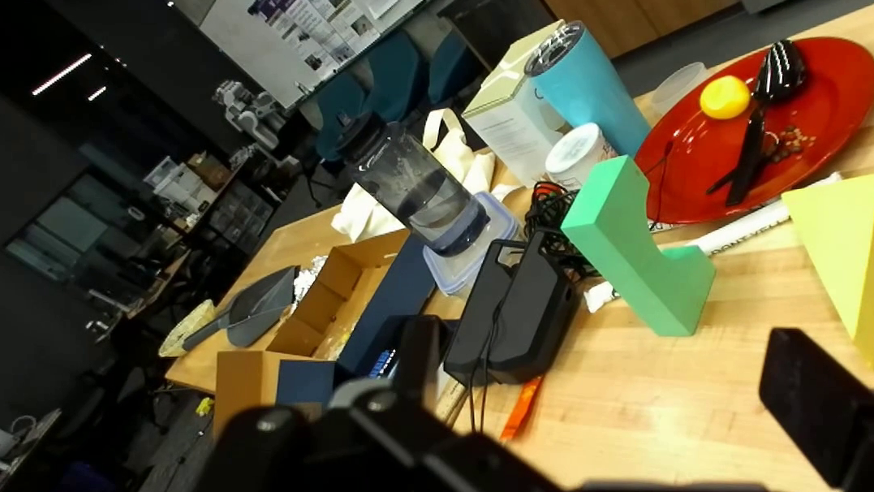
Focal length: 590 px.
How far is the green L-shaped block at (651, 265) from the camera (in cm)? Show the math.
True span ≈ 16.2 cm
Edges: (586, 181), (697, 324)
Apparent span = √((697 − 586)² + (324 − 181)²) = 181 px
Distance from the camera = focal length × true span / apparent span = 590 × 16.2 / 181 = 52.8 cm
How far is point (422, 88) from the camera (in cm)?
556.2
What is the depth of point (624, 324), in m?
0.600
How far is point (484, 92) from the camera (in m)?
0.866
